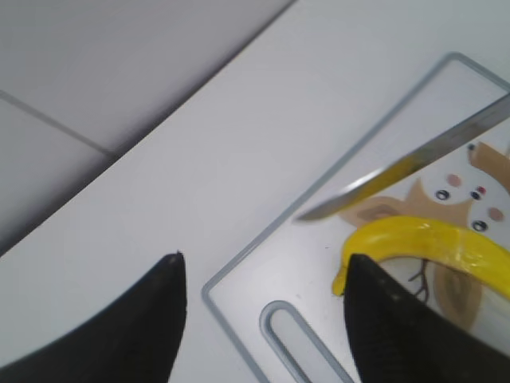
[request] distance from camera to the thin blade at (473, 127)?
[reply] About 37.5 cm
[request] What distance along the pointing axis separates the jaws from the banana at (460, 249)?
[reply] About 17.9 cm
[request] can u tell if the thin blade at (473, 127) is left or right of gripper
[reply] Right
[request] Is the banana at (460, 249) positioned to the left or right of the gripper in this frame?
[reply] Right
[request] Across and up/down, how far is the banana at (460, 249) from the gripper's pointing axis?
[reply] Right by 16.1 cm; down by 9.1 cm
